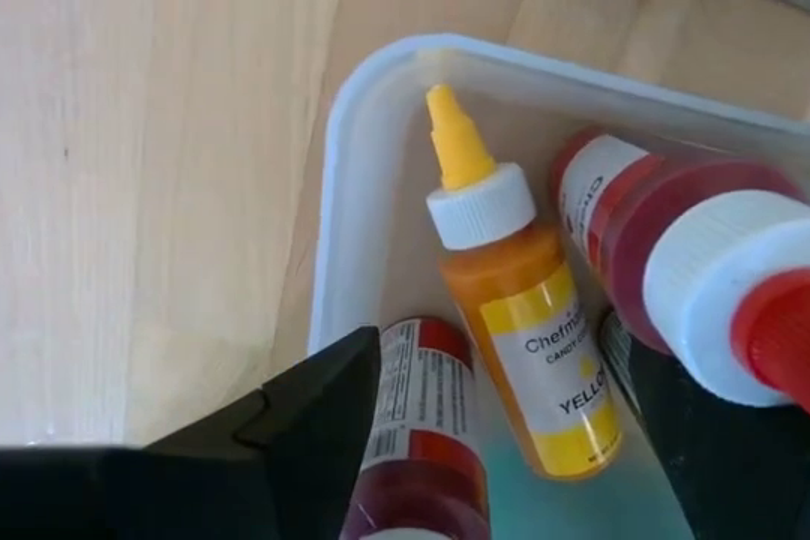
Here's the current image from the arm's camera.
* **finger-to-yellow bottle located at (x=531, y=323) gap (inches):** 0.7
